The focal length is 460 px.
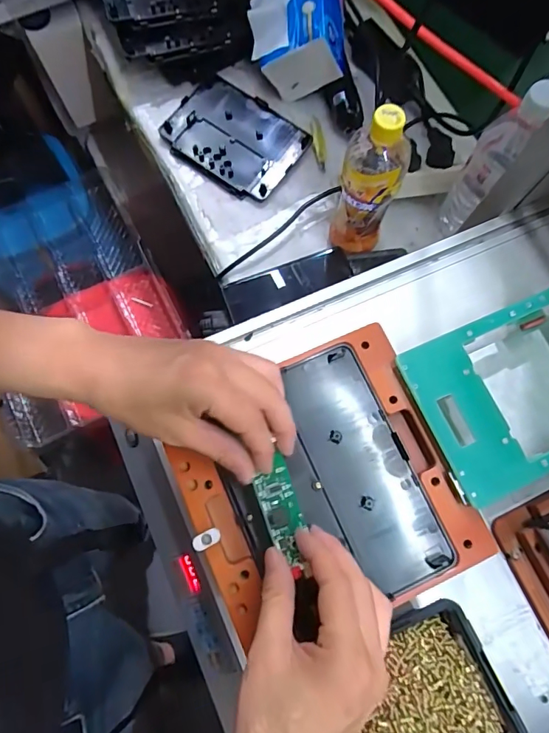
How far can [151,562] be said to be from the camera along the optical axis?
124.2 cm

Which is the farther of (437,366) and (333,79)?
(333,79)

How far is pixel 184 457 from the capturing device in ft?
1.15

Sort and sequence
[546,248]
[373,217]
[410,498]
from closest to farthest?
1. [410,498]
2. [546,248]
3. [373,217]

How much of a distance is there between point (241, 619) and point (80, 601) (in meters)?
0.24

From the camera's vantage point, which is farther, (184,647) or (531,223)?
(184,647)

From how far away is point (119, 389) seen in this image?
289mm

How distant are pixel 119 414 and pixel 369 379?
0.19m

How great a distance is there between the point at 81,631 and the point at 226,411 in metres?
0.35

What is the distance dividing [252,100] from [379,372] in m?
0.50

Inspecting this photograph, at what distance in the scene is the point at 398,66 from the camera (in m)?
0.63

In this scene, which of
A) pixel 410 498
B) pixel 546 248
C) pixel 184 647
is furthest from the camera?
pixel 184 647

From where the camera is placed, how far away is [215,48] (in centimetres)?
65.1

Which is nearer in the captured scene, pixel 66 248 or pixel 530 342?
pixel 530 342

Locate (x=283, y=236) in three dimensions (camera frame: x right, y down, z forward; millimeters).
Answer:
(13, -177, 630)

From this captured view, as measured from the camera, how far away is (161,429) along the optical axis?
0.30m

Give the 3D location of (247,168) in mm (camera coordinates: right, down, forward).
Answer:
(-38, -283, 660)

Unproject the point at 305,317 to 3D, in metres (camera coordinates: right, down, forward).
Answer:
(0.030, -0.048, 0.450)

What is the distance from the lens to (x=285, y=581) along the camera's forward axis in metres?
0.30

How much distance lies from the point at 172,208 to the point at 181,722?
1170 millimetres

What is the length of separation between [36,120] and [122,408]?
984 mm

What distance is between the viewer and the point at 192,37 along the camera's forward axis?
2.080 ft

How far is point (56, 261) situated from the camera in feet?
3.10
